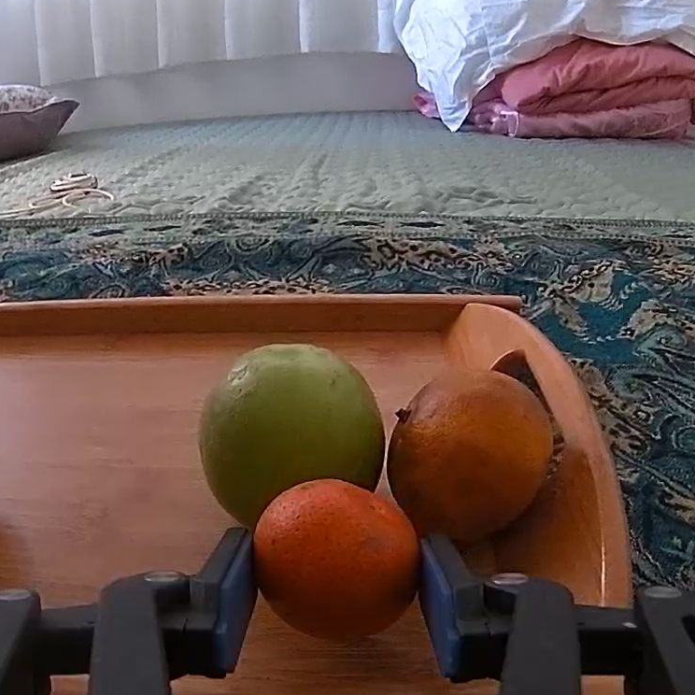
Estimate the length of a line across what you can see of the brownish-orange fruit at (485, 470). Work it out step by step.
True span ≈ 4.6 cm
Endpoints: (410, 401), (527, 509)
Span in the image = √((527 − 410)² + (509 − 401)²) = 159 px
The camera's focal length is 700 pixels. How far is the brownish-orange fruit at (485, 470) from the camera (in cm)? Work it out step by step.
Depth = focal length × true span ÷ span in the image = 700 × 4.6 ÷ 159 = 20.3 cm
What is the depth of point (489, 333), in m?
0.31
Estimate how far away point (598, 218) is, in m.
0.61
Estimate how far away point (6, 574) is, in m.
0.20
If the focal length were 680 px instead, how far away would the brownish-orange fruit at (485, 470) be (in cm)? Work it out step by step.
Depth = focal length × true span ÷ span in the image = 680 × 4.6 ÷ 159 = 19.7 cm
